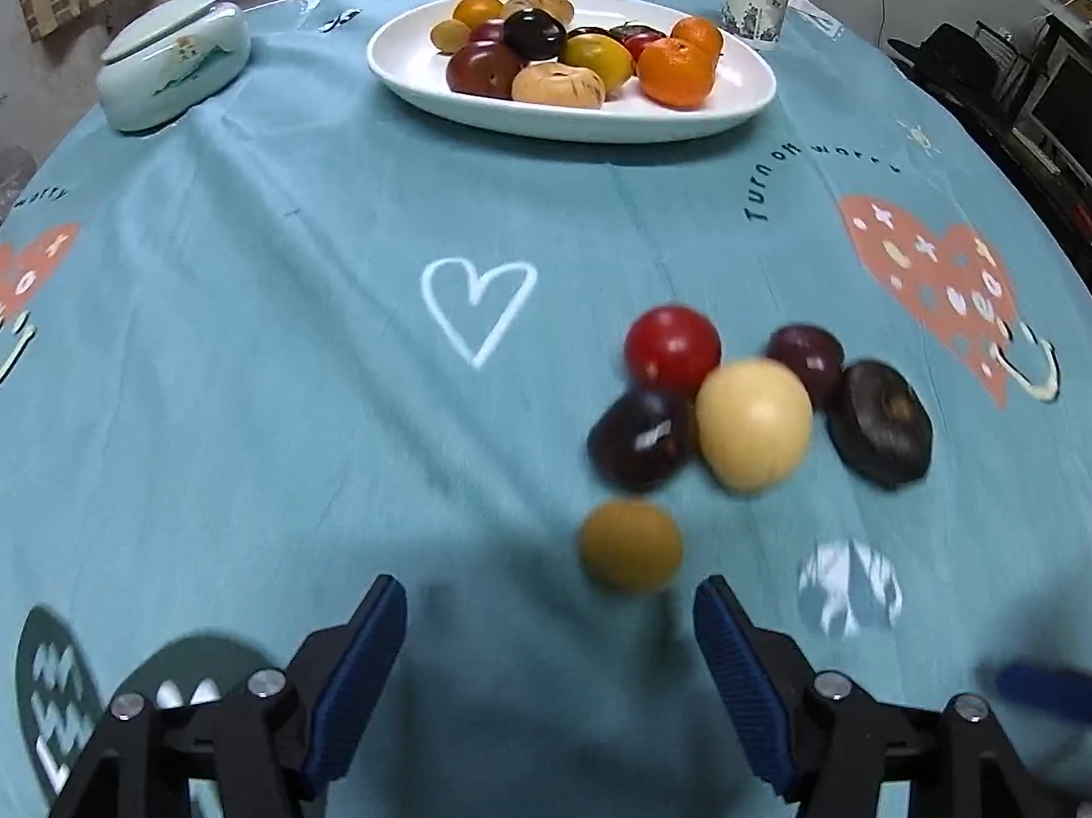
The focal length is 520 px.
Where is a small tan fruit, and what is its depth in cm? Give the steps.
Position in the image: (631, 544)
Opposite edges: (577, 546), (682, 546)
Size in pixels = 682 - 577 = 105 px
True size ≈ 2.8 cm
Distance = focal length · true size / size in pixels = 520 · 2.8 / 105 = 13.9 cm
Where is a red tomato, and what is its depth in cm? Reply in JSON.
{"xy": [671, 347], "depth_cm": 15.1}
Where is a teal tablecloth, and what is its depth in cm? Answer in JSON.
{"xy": [254, 419], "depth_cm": 15.3}
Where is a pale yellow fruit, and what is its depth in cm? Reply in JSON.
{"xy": [754, 424], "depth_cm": 13.4}
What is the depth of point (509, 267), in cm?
18.6
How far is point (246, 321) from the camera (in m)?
0.169
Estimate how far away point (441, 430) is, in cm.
15.5
